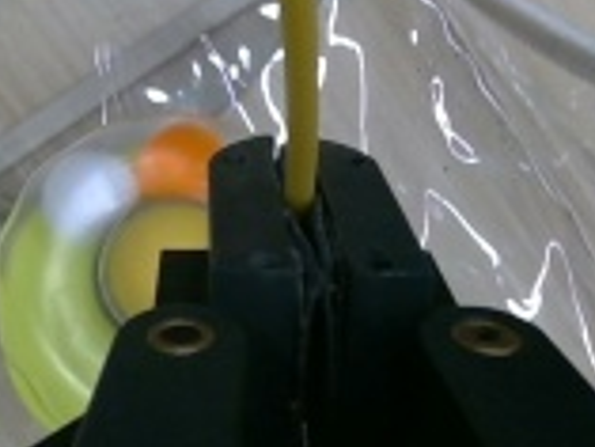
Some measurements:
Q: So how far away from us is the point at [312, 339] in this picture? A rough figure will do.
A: Looks like 9 cm.
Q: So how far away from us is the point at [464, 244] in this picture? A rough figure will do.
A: Looks like 33 cm.
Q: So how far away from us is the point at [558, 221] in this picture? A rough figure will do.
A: Looks like 34 cm.
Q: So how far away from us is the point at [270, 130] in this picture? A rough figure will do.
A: Looks like 31 cm.
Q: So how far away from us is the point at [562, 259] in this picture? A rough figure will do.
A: Looks like 34 cm.
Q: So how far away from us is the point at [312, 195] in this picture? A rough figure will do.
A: Looks like 11 cm.
